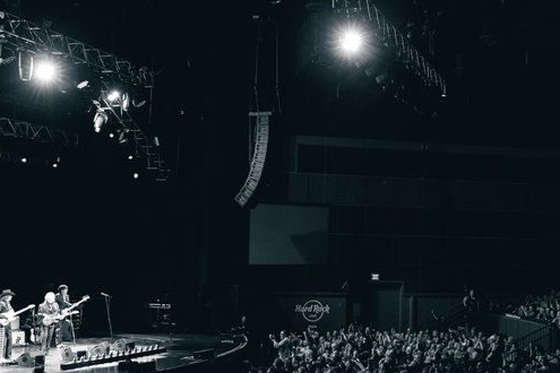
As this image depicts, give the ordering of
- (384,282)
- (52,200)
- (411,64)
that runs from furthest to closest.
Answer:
1. (384,282)
2. (52,200)
3. (411,64)

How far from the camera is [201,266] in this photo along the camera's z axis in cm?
2127

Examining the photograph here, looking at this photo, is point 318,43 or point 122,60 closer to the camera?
point 122,60

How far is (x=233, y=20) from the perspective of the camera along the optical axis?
1786 centimetres

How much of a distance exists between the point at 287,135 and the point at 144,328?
25.0 ft

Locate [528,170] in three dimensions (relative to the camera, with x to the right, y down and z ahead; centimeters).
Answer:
(898, -59, 2496)

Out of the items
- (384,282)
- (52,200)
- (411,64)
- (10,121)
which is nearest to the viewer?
(411,64)

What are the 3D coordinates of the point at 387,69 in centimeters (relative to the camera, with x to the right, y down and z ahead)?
(231, -250, 1511)

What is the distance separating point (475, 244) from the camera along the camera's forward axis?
24.5 m

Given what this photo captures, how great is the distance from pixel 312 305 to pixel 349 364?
12496mm

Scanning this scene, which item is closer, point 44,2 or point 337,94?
point 44,2

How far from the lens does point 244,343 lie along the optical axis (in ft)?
56.8

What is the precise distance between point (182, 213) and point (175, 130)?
8.73ft

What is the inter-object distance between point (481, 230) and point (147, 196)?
11.3 m

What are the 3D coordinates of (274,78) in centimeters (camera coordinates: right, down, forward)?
(-10, -330, 2213)

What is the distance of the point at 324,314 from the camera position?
2328cm

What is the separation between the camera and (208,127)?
21.1m

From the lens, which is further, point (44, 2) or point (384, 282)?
point (384, 282)

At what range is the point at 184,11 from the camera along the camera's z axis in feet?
53.7

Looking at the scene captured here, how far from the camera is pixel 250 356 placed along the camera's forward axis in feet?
56.7

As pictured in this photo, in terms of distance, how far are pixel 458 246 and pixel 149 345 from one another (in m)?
11.8

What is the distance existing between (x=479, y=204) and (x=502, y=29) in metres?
11.2

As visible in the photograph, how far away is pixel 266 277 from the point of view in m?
23.3
